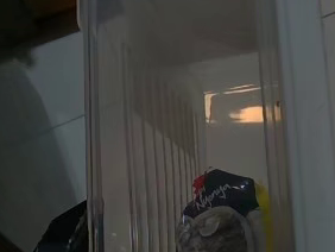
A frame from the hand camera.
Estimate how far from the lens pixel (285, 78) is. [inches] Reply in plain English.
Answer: Relative to the camera, pixel (285, 78) sits at a depth of 3.0 inches.
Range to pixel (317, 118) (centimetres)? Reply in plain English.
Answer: Pixel (317, 118) lies at roughly 7.3 centimetres from the camera.
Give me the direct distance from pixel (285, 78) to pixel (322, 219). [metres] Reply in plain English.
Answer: A string stretched from pixel (285, 78) to pixel (322, 219) would measure 0.022 metres.
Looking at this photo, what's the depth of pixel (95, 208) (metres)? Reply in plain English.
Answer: Pixel (95, 208) appears at a camera distance of 0.093 metres.
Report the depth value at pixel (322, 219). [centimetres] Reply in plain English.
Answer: Pixel (322, 219) lies at roughly 7.0 centimetres from the camera.
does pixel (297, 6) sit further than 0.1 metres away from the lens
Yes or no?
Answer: No
